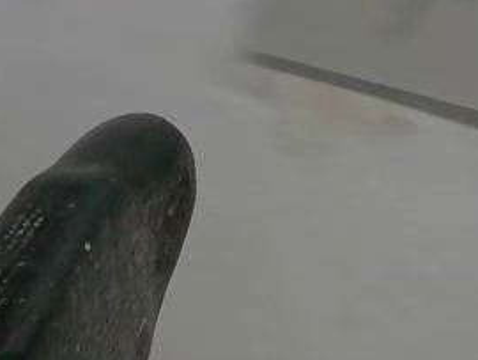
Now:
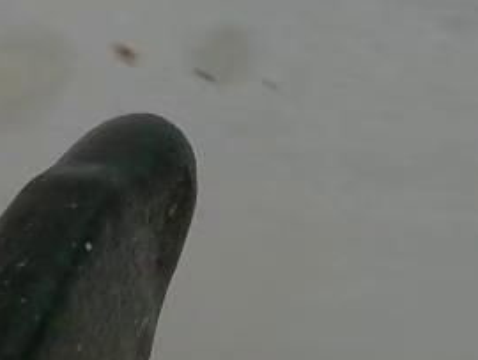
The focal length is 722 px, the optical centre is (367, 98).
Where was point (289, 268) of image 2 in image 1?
[73, 117]
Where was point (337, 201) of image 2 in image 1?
[105, 64]
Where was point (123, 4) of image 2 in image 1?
out of view
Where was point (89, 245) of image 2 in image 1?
on the gripper
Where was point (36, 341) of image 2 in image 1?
on the gripper
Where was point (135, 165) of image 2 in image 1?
on the gripper
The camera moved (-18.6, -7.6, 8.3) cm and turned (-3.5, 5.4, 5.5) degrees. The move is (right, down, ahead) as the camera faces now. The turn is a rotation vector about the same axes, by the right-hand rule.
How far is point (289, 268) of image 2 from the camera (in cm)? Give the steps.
Match in image 1: (73, 117)
Lens distortion: small
Without the rotation = (73, 117) rotated by (3.5, -5.4, -5.5) degrees = (-8, 105)
Parallax in x = -8 - 289 = -297 px
Pixels from centre = -8 - 367 = -375 px
Depth = (focal length × move right - pixels from centre × move ahead) / parallax = (722 × (-18.6) - (-375) × 8.3) / (-297) = (-13429.2 - (-3112.5)) / (-297) = -10316.7 / (-297) = 34.7 cm
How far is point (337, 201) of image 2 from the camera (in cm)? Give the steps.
Match in image 1: (105, 64)
Lens distortion: small
Without the rotation = (105, 64) rotated by (3.5, -5.4, -5.5) degrees = (20, 47)
Parallax in x = 20 - 337 = -317 px
Pixels from centre = 20 - 367 = -347 px
Depth = (focal length × move right - pixels from centre × move ahead) / parallax = (722 × (-18.6) - (-347) × 8.3) / (-317) = (-13429.2 - (-2880.1)) / (-317) = -10549.1 / (-317) = 33.3 cm
